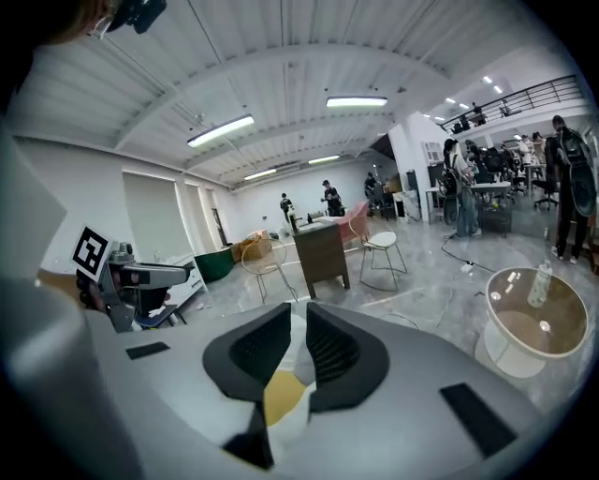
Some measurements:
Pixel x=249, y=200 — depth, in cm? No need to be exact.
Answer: The depth is 467 cm.
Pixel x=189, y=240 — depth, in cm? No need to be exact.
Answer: The depth is 293 cm.
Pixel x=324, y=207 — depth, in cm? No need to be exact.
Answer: The depth is 473 cm.
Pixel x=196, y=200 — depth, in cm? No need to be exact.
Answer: The depth is 345 cm.
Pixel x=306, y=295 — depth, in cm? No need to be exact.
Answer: The depth is 160 cm.
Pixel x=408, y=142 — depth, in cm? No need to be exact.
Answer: The depth is 259 cm.
